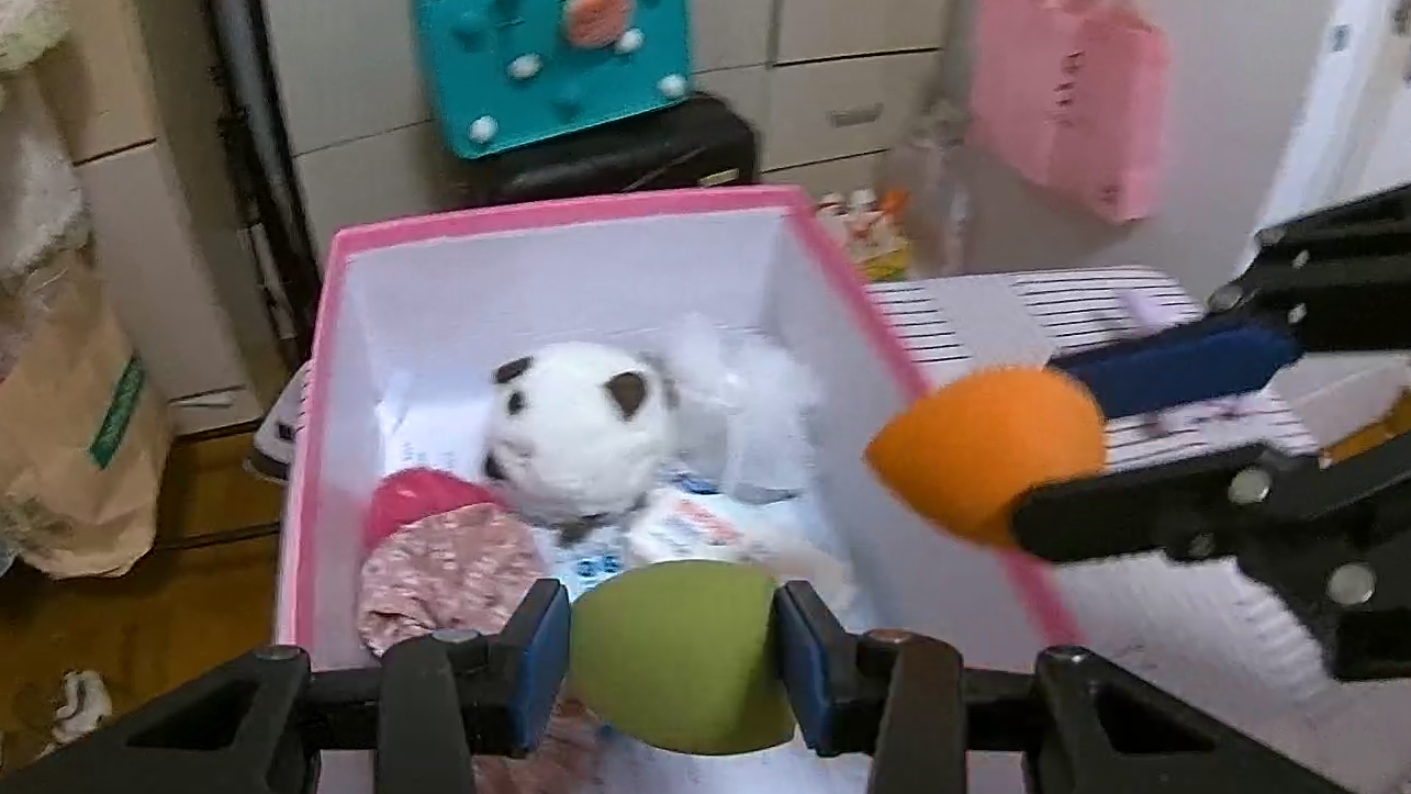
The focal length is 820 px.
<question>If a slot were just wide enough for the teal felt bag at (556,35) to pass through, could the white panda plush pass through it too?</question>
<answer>yes</answer>
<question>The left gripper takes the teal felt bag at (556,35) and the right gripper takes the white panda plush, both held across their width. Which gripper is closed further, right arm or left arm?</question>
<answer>right arm</answer>
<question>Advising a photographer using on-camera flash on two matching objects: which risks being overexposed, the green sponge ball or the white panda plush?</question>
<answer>the green sponge ball</answer>
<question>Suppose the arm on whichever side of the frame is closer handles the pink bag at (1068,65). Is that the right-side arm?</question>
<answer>yes</answer>
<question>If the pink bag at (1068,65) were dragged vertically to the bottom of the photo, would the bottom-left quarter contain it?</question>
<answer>no</answer>
